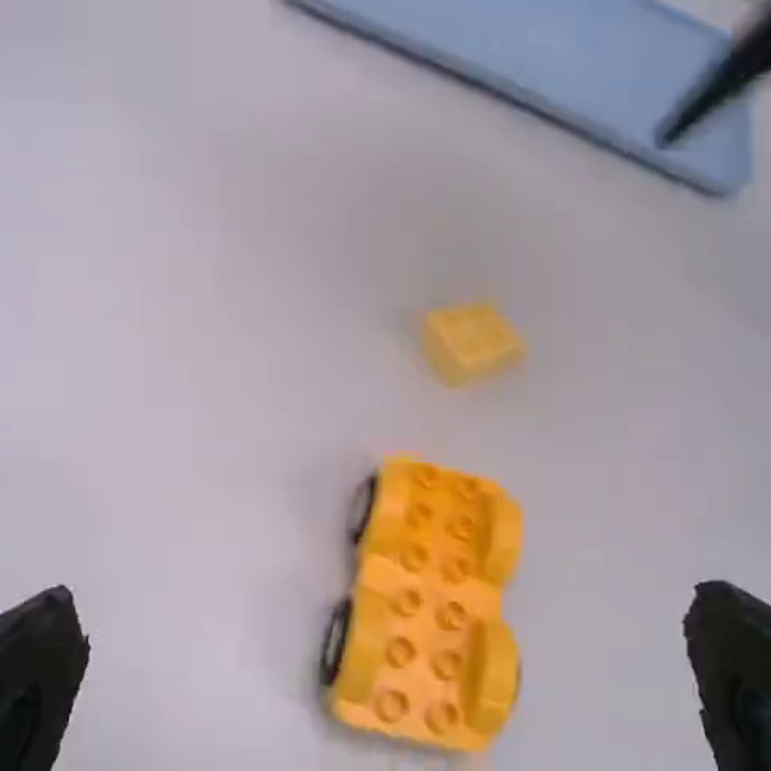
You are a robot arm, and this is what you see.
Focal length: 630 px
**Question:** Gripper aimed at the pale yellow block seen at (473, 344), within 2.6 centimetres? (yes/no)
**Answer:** No.

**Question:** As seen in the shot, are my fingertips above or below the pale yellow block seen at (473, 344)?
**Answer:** Below.

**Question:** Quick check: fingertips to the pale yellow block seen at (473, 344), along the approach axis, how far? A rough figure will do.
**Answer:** Around 19 centimetres.

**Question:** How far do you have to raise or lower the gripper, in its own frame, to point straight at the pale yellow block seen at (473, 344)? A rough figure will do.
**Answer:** Down: 3 centimetres.

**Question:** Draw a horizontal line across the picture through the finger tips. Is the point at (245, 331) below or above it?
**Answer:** Above.

